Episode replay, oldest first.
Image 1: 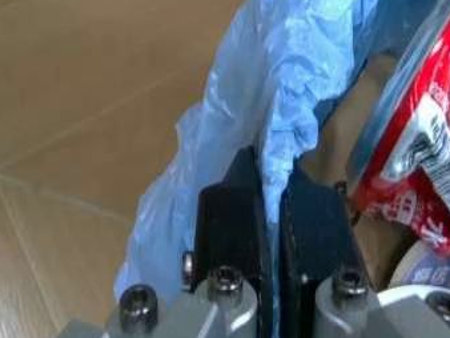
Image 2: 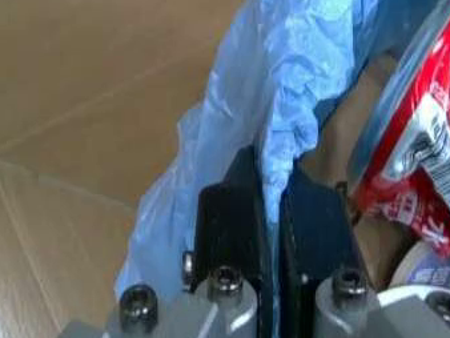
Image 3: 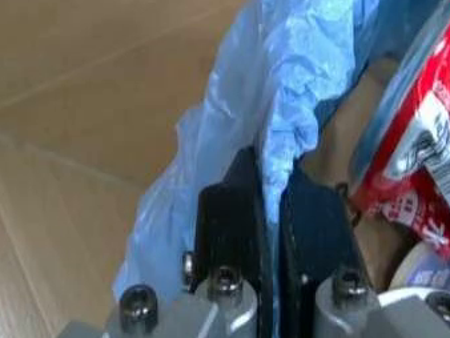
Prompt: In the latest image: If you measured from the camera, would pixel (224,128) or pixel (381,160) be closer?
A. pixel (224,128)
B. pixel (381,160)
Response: B

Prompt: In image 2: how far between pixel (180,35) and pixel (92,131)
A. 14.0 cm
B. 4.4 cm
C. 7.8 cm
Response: A

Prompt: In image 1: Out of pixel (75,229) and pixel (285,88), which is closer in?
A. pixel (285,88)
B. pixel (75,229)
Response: A

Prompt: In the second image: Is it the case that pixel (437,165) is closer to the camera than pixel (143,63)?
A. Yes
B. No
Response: A

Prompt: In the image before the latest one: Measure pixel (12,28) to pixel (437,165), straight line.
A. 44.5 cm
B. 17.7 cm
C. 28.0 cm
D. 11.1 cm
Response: A

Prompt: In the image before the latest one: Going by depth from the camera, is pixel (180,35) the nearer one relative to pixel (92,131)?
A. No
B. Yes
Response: A

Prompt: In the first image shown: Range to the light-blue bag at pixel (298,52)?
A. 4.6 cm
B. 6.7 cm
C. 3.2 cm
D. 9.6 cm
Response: D

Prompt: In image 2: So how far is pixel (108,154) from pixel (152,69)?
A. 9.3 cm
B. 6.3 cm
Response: A

